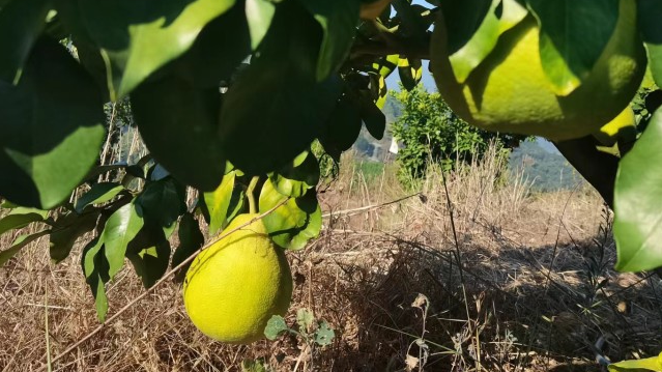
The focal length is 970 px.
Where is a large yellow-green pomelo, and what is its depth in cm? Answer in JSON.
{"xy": [530, 90], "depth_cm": 66.1}
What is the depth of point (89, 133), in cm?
61.4
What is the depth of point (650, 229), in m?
0.64
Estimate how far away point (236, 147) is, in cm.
65.2
